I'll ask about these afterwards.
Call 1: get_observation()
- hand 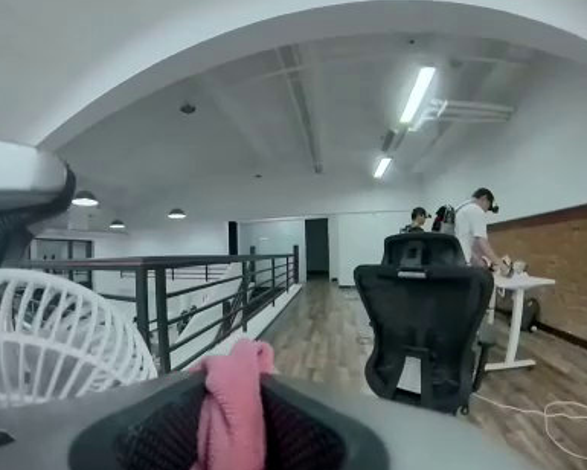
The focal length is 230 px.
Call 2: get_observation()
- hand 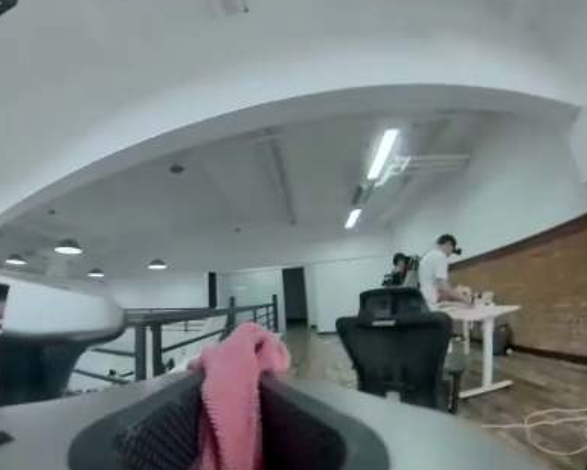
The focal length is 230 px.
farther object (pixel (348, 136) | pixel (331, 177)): pixel (331, 177)
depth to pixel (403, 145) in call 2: 3.42 m
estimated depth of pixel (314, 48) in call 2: 1.32 m
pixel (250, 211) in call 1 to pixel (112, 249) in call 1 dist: 3.72 m
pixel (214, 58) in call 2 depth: 1.39 m
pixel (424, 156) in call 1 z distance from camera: 4.78 m
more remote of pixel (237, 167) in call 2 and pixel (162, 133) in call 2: pixel (237, 167) in call 2
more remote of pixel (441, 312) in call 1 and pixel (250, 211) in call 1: pixel (250, 211) in call 1
